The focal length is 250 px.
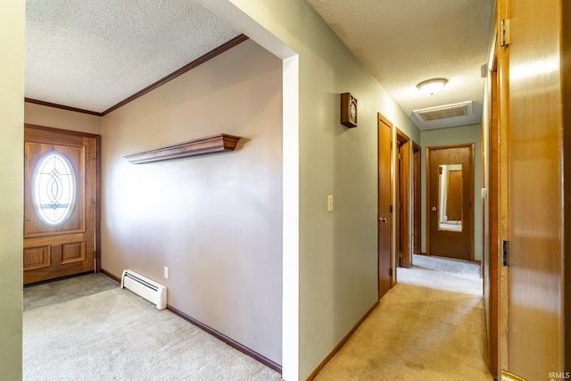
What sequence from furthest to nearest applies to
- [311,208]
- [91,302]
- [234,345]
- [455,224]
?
[455,224] → [91,302] → [234,345] → [311,208]

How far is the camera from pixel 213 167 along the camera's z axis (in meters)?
2.18

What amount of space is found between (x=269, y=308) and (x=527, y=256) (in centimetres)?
150

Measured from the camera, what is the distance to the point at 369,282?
2635 millimetres

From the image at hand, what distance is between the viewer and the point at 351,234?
2270mm

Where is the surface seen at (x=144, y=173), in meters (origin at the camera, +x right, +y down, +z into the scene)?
(-1.69, -0.20, 3.00)

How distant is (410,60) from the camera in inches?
93.1

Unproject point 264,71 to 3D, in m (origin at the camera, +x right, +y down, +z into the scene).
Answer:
(-0.15, -0.87, 1.83)

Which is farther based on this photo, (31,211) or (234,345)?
(31,211)

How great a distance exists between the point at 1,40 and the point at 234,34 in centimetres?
166

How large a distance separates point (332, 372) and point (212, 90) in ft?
7.91

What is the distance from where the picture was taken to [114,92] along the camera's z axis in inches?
124

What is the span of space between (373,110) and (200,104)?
1.80 meters

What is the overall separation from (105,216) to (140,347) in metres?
2.51

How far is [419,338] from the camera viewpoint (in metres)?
2.17

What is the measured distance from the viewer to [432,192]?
495 centimetres

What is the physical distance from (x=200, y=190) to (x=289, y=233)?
110 centimetres

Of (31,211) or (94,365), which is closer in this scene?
(94,365)

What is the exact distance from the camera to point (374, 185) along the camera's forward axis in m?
2.80

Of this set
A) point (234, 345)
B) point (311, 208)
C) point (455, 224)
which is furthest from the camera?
point (455, 224)

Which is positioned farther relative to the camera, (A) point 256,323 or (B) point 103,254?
(B) point 103,254

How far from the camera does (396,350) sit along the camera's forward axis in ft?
6.59

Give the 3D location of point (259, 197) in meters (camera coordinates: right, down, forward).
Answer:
(-0.19, 0.05, 1.85)
